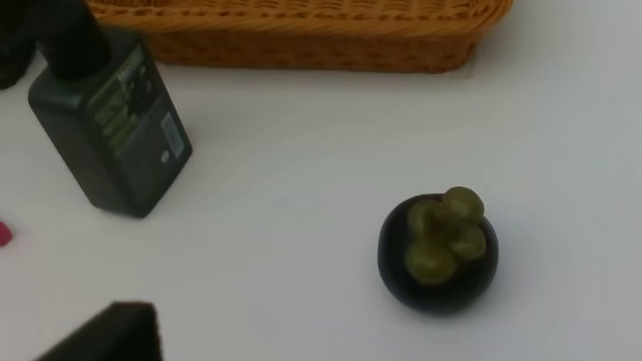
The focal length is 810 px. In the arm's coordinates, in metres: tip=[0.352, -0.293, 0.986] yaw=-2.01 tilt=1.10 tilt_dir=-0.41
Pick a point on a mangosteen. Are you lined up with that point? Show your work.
Mangosteen: pixel (437, 250)
Going straight down, the gripper lands: below the picture
Gap right in the picture ≈ -0.011 m
Gap up in the picture ≈ 0.163 m
Picture right, in the arm's axes = (cos(yaw), sin(yaw)) = (cos(-2.01), sin(-2.01)) = (-0.425, -0.905)
Picture up, in the arm's axes = (-sin(yaw), cos(yaw)) = (0.905, -0.425)
Move = gap right · picture right + gap up · picture up = -0.011 · (-0.425, -0.905) + 0.163 · (0.905, -0.425) = (0.152, -0.059) m
Target = tip + move = (0.352, -0.293) + (0.152, -0.059) = (0.504, -0.352) m
Distance to move = √(0.152² + (-0.059)²) = 0.163 m
Lined up (within 0.02 m)? 0.163 ≥ 0.02, so no
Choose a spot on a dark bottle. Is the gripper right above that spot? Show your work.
Dark bottle: pixel (110, 115)
Going straight down, the gripper lands: below the picture
Gap right in the picture ≈ -0.185 m
Gap up in the picture ≈ 0.240 m
Picture right, in the arm's axes = (cos(yaw), sin(yaw)) = (cos(-2.01), sin(-2.01)) = (-0.425, -0.905)
Picture up, in the arm's axes = (-sin(yaw), cos(yaw)) = (0.905, -0.425)
Move = gap right · picture right + gap up · picture up = -0.185 · (-0.425, -0.905) + 0.240 · (0.905, -0.425) = (0.296, 0.065) m
Target = tip + move = (0.352, -0.293) + (0.296, 0.065) = (0.648, -0.228) m
Distance to move = √(0.296² + 0.065²) = 0.303 m
Lined up (within 0.02 m)? 0.303 ≥ 0.02, so no
